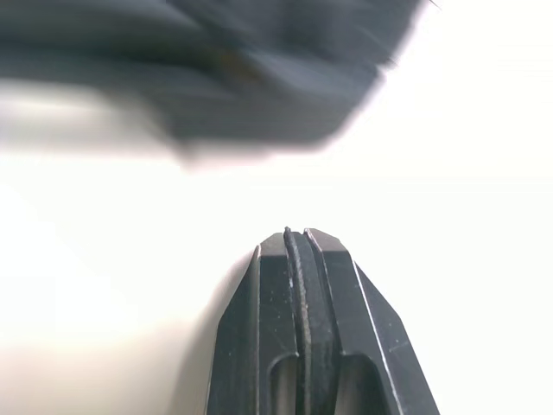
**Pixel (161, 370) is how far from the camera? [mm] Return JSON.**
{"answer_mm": 76}

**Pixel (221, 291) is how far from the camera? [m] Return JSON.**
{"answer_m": 0.084}

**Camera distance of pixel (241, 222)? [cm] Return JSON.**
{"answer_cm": 9.7}

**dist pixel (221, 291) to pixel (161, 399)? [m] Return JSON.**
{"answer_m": 0.026}

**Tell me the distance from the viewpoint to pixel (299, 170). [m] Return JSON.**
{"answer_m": 0.108}

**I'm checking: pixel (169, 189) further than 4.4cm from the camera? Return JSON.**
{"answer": true}

